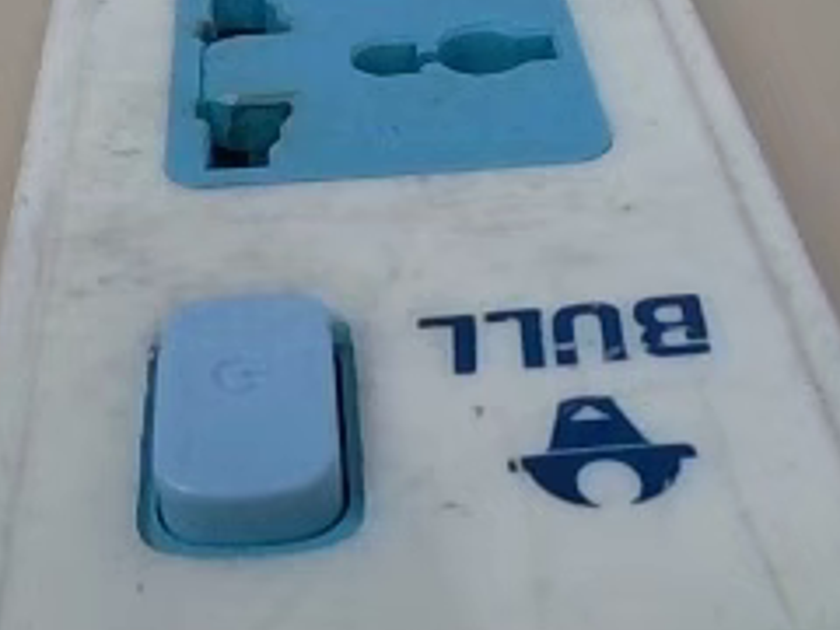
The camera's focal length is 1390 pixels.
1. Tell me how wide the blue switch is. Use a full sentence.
The span of the blue switch from edge to edge is 1.1 cm.
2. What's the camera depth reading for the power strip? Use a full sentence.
The estimated depth of the power strip from the camera is 7.5 cm.
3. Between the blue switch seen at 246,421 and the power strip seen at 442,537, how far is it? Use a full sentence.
The straight-line distance between the power strip seen at 442,537 and the blue switch seen at 246,421 is 1.3 cm.
